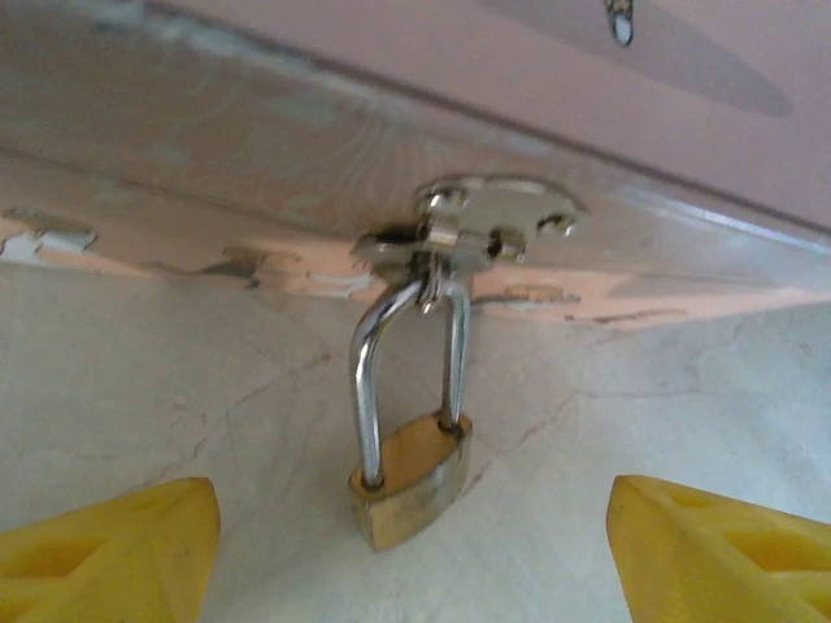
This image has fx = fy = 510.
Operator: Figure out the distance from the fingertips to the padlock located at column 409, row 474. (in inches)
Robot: 0.5 inches
